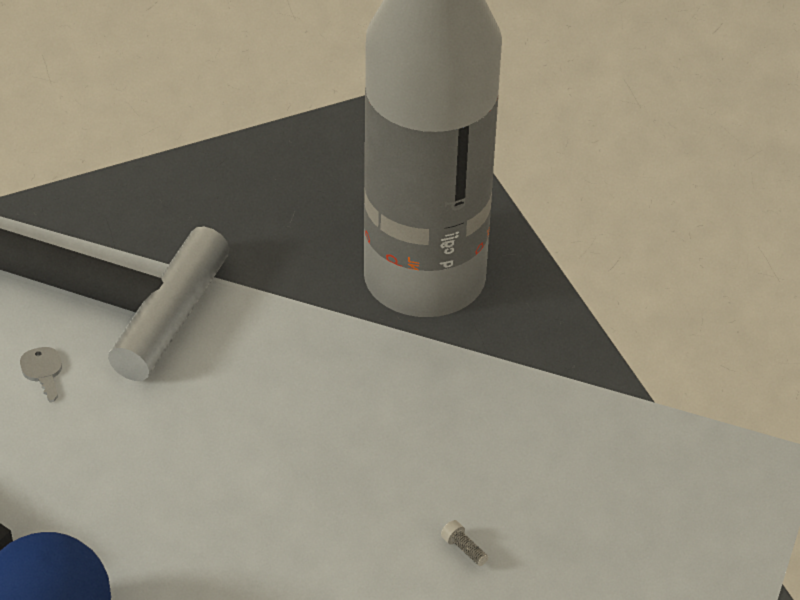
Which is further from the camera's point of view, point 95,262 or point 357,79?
point 357,79

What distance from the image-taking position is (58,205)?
4.399 feet

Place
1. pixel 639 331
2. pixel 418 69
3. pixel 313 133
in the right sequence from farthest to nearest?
pixel 639 331
pixel 313 133
pixel 418 69

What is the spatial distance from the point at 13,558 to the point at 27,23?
1936 millimetres

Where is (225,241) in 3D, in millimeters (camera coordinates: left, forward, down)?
(107, 1291, -36)

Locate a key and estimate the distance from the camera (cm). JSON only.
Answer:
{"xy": [42, 369], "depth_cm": 123.8}

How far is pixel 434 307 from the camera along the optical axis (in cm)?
127.3

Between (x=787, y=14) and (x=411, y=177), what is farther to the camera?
(x=787, y=14)

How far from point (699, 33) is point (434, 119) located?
5.967ft

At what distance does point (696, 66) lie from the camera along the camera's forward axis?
2869 millimetres

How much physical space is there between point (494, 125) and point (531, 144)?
5.112ft

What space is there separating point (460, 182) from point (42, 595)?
33.8cm

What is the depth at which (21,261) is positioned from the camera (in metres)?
1.276

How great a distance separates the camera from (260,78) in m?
2.834

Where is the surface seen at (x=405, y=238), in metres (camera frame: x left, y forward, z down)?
(-0.003, 1.234, -0.036)

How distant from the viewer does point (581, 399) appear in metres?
1.234

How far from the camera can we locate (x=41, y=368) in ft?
4.064

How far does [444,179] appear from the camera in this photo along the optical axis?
119.8 cm
